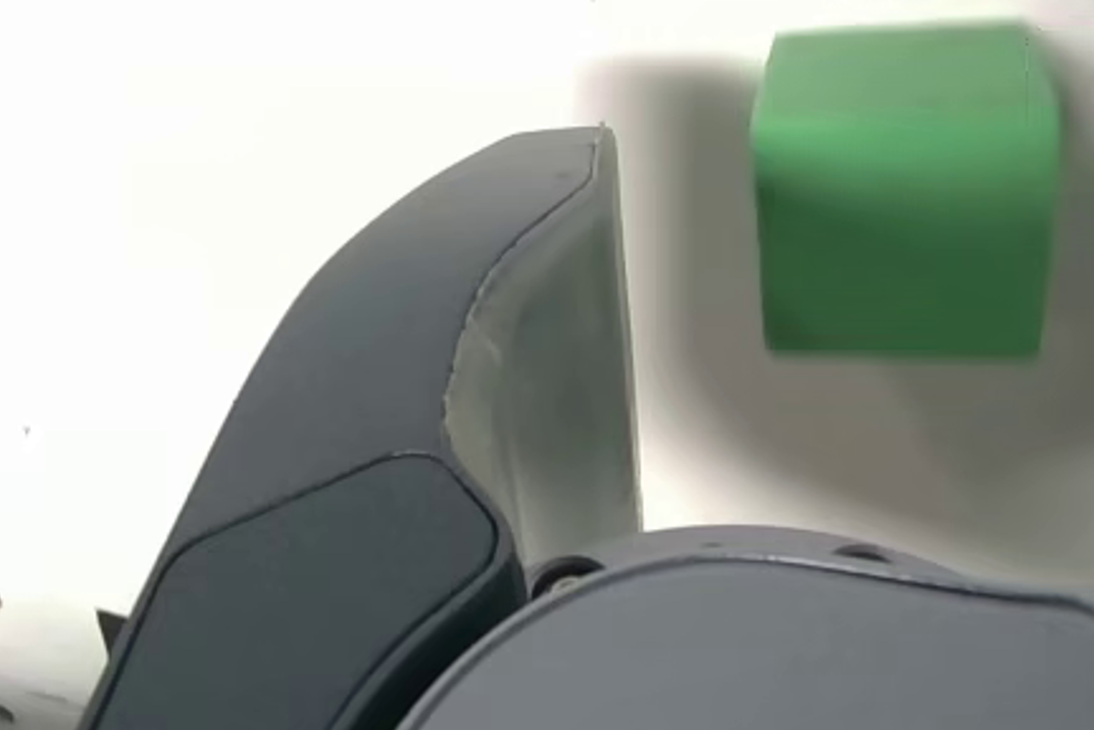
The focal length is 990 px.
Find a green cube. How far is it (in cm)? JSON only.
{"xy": [907, 150], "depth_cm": 13.1}
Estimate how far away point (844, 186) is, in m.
0.14
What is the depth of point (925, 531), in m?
0.21
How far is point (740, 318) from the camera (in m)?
0.20
